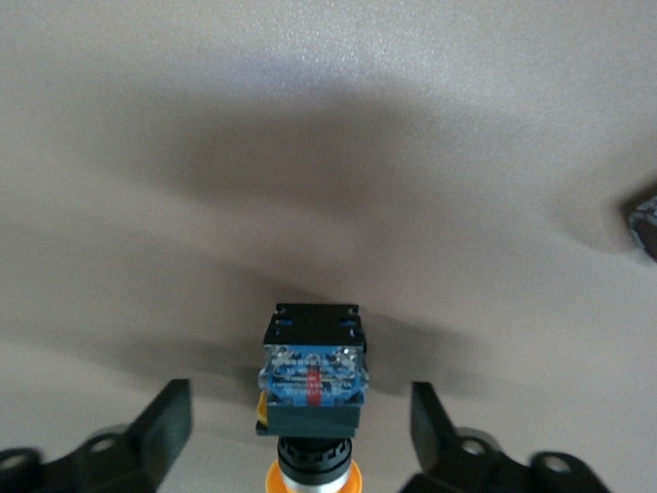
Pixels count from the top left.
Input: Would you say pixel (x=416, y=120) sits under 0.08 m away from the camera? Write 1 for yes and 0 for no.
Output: 0
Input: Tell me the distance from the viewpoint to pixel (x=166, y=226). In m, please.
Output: about 0.143 m
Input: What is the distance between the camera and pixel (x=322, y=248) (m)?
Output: about 0.145 m
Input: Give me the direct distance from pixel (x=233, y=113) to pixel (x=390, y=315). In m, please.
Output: about 0.093 m
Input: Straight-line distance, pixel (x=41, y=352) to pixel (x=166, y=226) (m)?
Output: about 0.082 m
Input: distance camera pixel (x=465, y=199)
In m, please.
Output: about 0.138 m
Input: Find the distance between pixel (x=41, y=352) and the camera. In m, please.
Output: about 0.163 m
